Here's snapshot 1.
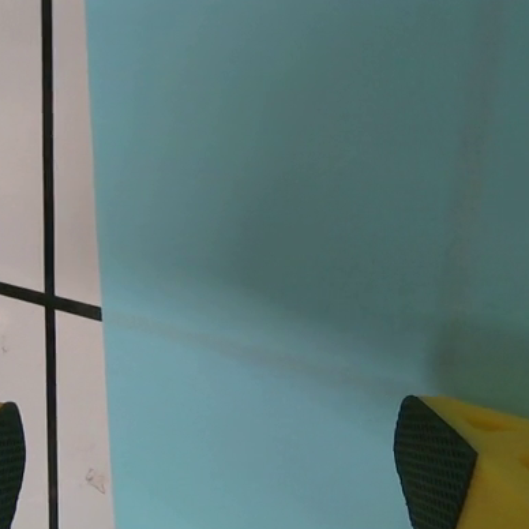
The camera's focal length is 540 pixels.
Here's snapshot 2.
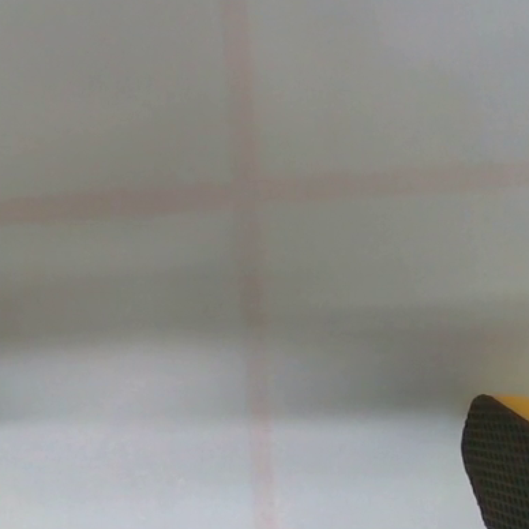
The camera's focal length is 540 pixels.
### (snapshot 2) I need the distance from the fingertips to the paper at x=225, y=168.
2 inches

